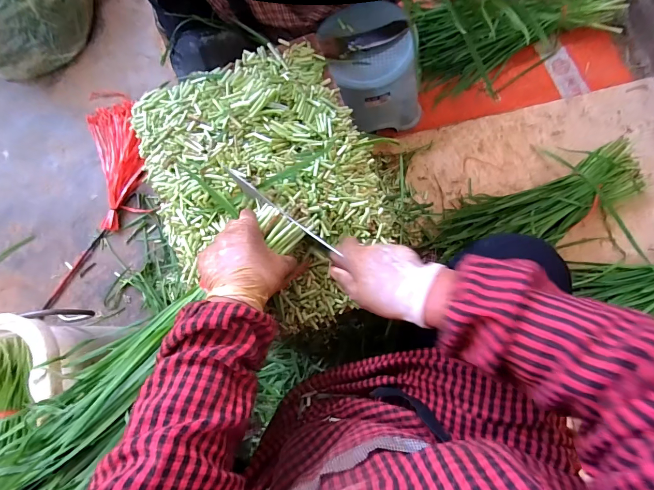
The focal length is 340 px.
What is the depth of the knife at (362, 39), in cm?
68.2
